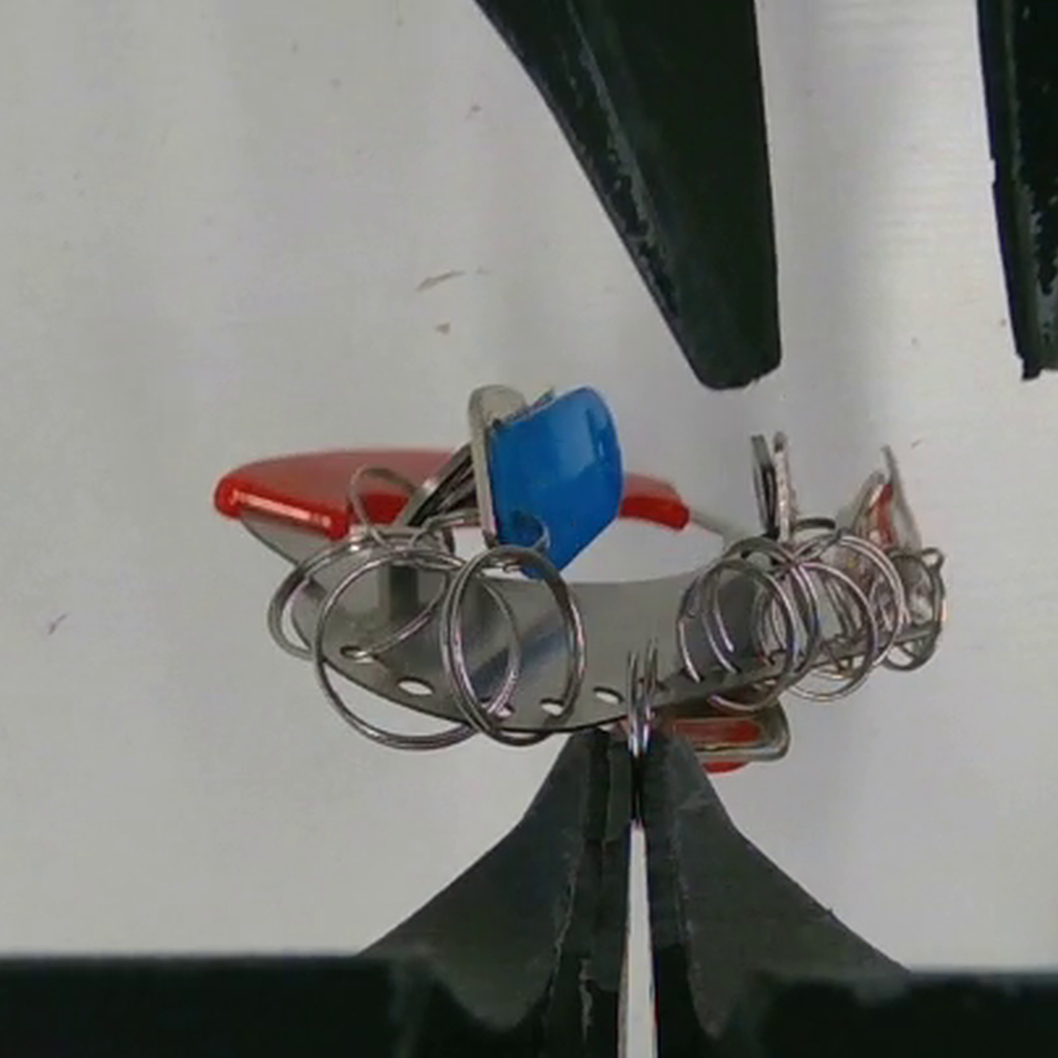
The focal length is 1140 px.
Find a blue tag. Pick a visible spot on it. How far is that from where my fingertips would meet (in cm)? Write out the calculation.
Where the fingertips would meet: at (641, 761), depth ≈ 14.9 cm
Blue tag: at (551, 451), depth ≈ 17.2 cm
Forward = object depth - fingertip depth = 17.2 - 14.9 = 2.3 cm
Right of the fingertips ≈ -1.4 cm
Down from the fingertips ≈ -4.4 cm
Distance = sqrt(forward^2 + right^2 + down^2) = sqrt(2.3^2 + (-1.4)^2 + (-4.4)^2) = 5.2 cm
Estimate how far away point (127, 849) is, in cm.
49.3
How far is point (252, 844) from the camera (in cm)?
48.5
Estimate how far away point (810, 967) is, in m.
0.076
